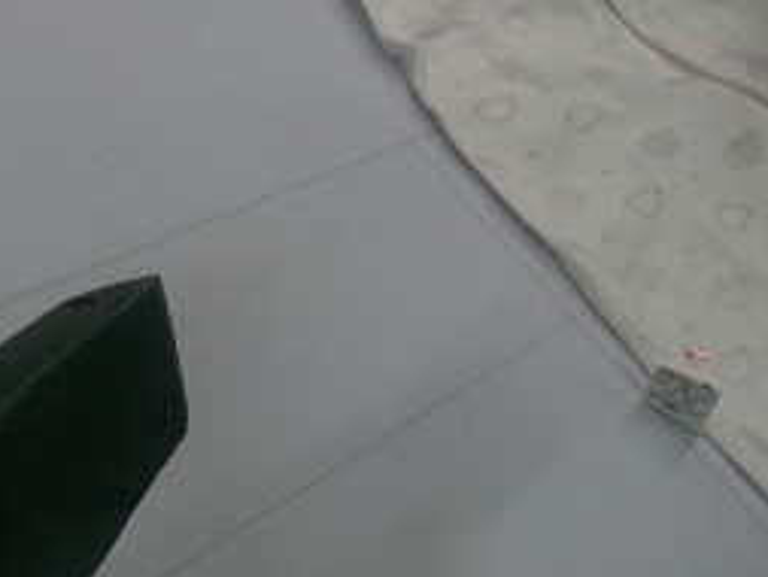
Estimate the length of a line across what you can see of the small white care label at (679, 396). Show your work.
Real span ≈ 1.9 cm
Edge pixels: (650, 382), (709, 412)
Apparent span = √((709 − 650)² + (412 − 382)²) = 66 px
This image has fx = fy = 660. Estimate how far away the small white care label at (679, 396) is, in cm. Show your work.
Distance from the camera = focal length × real span ÷ apparent span = 660 × 1.9 ÷ 66 = 19.0 cm
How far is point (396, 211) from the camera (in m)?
0.228
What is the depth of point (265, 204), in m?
0.219
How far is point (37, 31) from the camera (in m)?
0.240
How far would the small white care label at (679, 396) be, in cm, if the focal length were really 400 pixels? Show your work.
Distance from the camera = focal length × real span ÷ apparent span = 400 × 1.9 ÷ 66 = 11.5 cm
